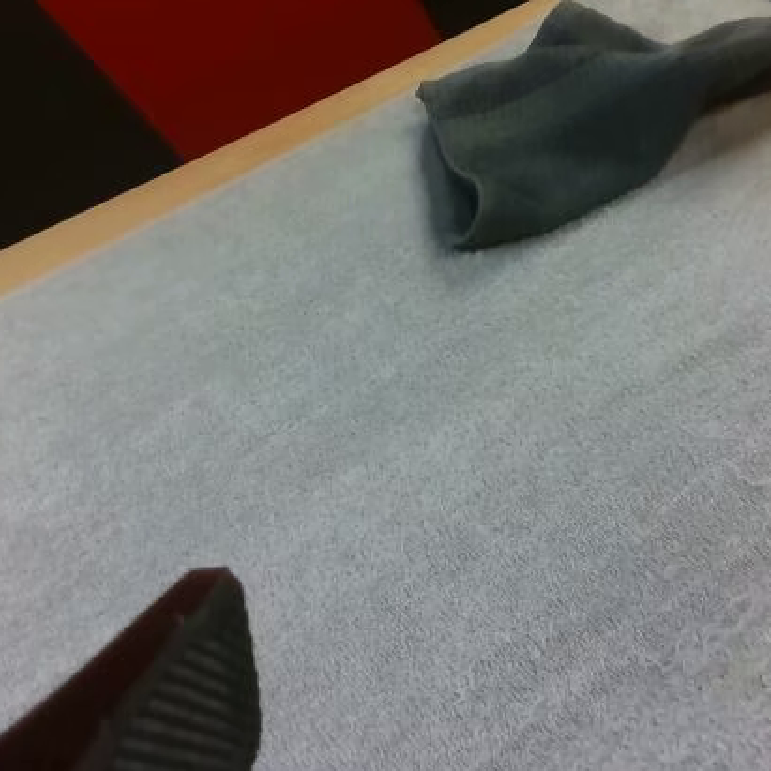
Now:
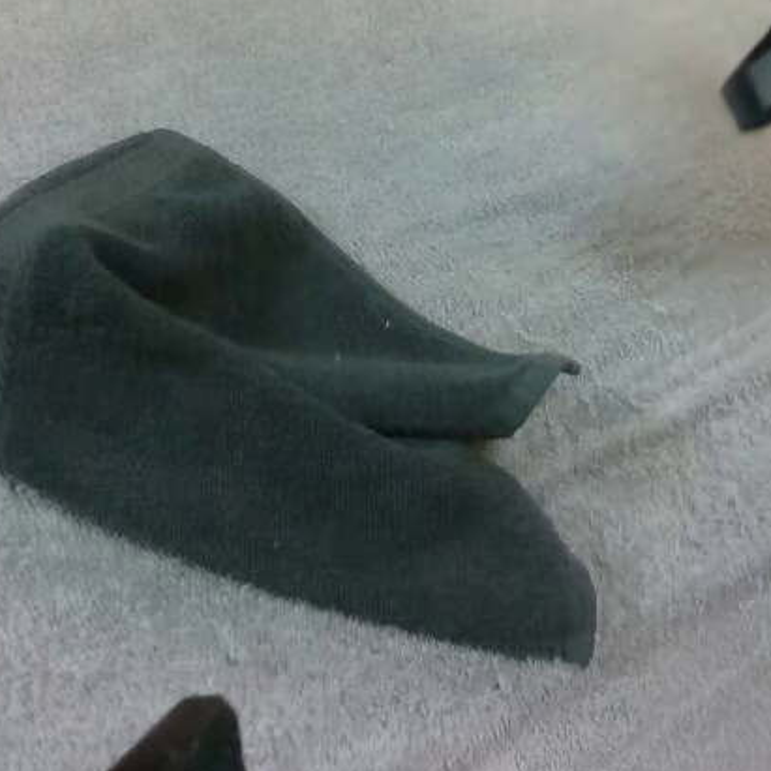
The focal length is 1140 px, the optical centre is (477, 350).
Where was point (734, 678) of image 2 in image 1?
out of view
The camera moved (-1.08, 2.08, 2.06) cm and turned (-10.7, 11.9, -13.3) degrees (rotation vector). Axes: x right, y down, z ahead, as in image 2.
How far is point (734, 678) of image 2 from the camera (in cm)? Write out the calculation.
Same point in image 1: out of view, so can't triangulate
Depth by eye: about 40.2 cm
